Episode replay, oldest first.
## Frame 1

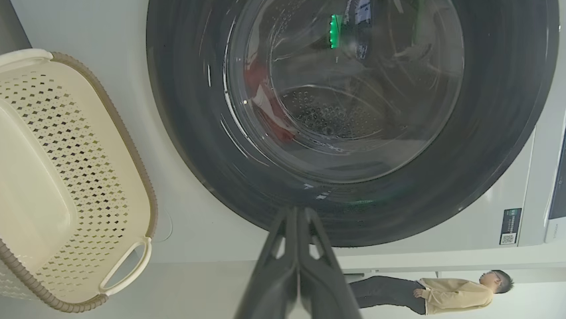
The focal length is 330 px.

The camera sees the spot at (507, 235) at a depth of 45.4cm.
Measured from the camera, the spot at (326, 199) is 43.2cm away.
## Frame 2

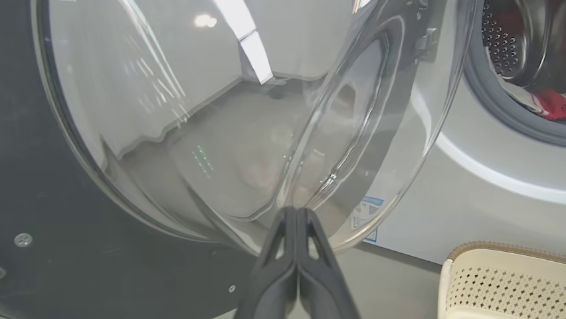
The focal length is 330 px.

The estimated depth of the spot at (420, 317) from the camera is 50.3cm.
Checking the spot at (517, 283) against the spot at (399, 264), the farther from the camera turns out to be the spot at (399, 264).
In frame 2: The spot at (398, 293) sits 53.9cm from the camera.
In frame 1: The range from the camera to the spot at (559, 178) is 41.6cm.
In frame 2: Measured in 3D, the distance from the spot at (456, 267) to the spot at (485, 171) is 14.0cm.
